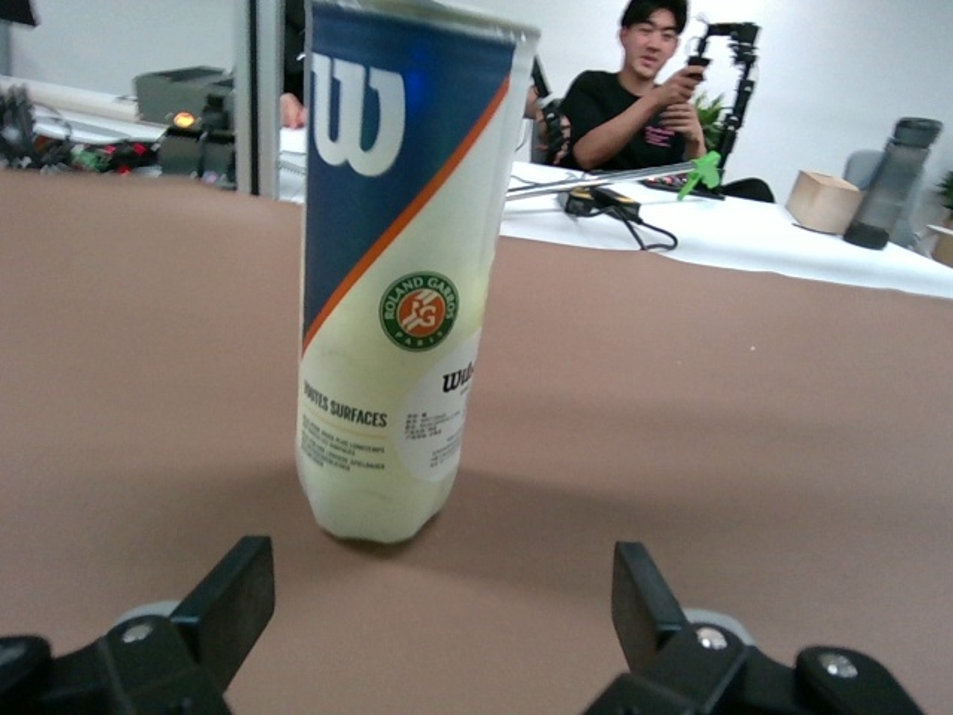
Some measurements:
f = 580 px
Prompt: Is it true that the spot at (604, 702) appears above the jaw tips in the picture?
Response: No.

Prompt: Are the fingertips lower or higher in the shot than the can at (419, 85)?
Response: Lower.

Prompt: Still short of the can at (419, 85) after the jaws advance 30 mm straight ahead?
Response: No.

